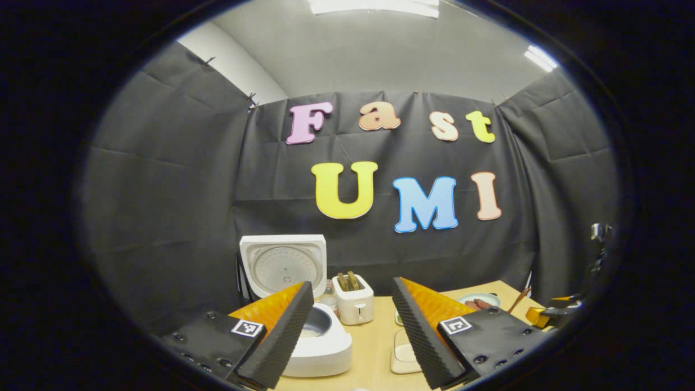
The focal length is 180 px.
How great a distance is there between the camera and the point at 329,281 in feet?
1.948

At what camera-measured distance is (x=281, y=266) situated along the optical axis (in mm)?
486

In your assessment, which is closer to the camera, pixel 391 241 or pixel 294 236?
pixel 294 236

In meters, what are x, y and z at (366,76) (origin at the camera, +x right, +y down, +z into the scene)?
(0.276, -2.003, 2.094)

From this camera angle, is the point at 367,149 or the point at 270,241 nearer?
the point at 270,241

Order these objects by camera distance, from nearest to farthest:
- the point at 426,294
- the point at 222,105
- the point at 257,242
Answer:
the point at 426,294, the point at 257,242, the point at 222,105

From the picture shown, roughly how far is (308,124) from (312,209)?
0.627 metres

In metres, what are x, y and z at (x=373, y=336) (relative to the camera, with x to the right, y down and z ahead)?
(0.090, 0.562, 0.442)

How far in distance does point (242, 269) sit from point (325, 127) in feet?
3.925

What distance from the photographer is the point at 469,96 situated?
1.919 meters

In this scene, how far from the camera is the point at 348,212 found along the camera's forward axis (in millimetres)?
945

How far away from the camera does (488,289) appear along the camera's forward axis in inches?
22.91

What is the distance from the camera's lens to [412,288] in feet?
0.380

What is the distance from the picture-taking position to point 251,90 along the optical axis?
67.82 inches

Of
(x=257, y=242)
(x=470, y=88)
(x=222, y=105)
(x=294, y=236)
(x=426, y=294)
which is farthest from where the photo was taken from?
(x=470, y=88)

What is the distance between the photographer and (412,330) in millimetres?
74

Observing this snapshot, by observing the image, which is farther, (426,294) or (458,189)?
(458,189)

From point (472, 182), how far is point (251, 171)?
1376mm

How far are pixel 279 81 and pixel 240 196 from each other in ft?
8.377

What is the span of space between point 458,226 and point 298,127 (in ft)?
3.957

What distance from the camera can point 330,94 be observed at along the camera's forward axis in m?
1.120

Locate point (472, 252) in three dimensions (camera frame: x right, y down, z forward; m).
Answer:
(0.741, 0.378, 0.823)

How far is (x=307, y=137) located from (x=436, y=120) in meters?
0.838
